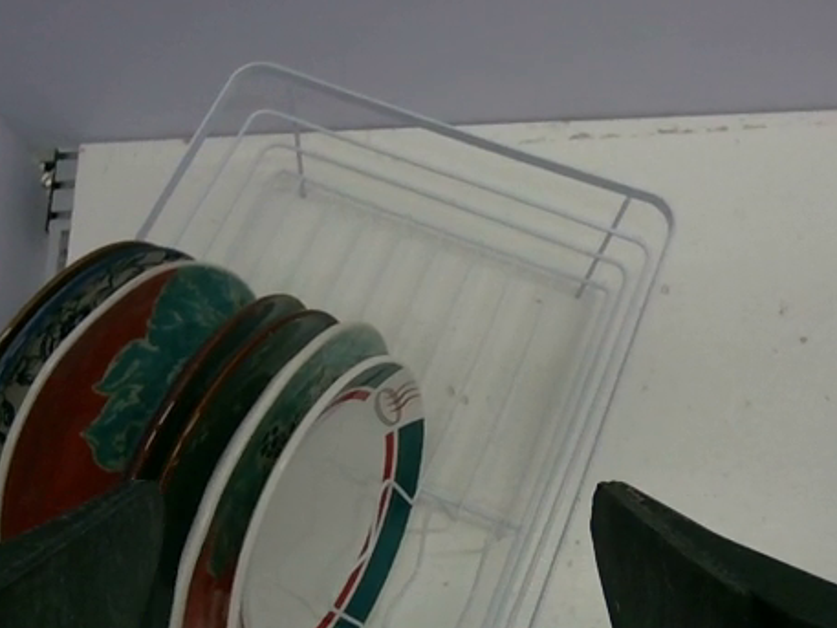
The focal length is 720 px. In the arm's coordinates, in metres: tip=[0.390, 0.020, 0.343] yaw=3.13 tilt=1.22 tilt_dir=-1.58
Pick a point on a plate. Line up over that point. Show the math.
Plate: pixel (310, 575)
Spot straight below the gripper: (406, 610)
Gap right in the picture ≈ -0.055 m
Gap up in the picture ≈ 0.015 m
Picture right, in the arm's axes = (cos(yaw), sin(yaw)) = (cos(3.13), sin(3.13)) = (-1.000, 0.012)
Picture up, in the arm's axes = (-sin(yaw), cos(yaw)) = (-0.012, -1.000)
Move = gap right × picture right + gap up × picture up = -0.055 × (-1.000, 0.012) + 0.015 × (-0.012, -1.000) = (0.055, -0.016) m
Target = tip + move = (0.390, 0.020) + (0.055, -0.016) = (0.445, 0.004) m
Distance to move = √(0.055² + (-0.016)²) = 0.057 m
Already lined up (within 0.02 m)? 0.057 ≥ 0.02, so no
